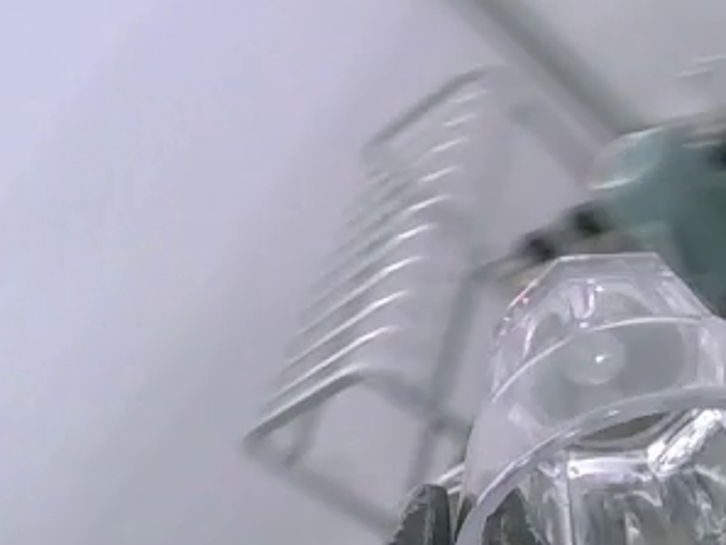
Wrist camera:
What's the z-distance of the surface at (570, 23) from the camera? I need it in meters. 0.959 meters
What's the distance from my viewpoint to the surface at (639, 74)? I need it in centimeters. 95.8 centimeters
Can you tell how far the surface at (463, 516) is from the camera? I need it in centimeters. 12.3 centimeters
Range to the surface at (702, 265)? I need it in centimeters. 62.7 centimeters
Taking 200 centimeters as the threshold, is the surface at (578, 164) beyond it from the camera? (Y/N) N
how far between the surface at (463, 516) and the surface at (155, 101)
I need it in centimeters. 79.3 centimeters
